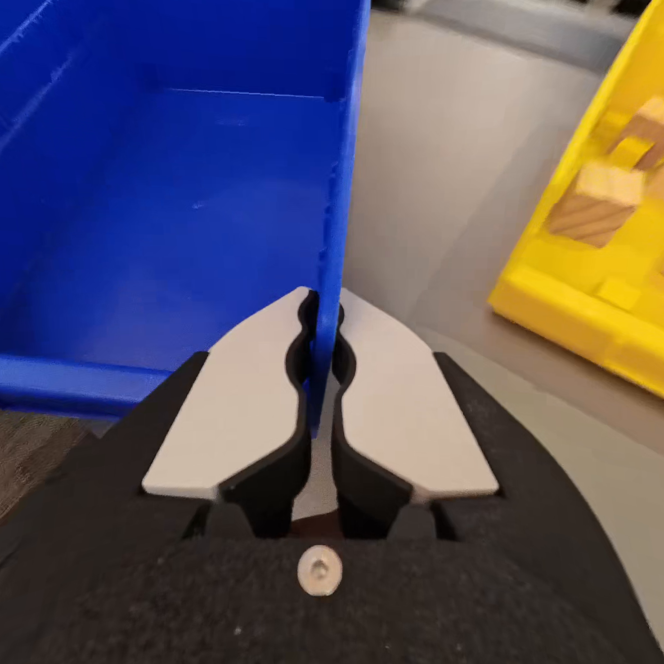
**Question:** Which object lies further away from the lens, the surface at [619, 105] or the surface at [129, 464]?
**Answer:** the surface at [619, 105]

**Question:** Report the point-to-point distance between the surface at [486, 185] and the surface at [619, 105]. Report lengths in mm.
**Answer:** about 156 mm

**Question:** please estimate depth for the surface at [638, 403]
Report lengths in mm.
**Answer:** about 219 mm

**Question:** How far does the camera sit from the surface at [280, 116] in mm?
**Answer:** about 281 mm

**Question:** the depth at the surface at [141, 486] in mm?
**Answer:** about 64 mm

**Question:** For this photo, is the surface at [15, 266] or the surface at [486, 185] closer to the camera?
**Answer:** the surface at [15, 266]

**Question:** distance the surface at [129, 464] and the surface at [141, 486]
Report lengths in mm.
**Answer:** about 6 mm

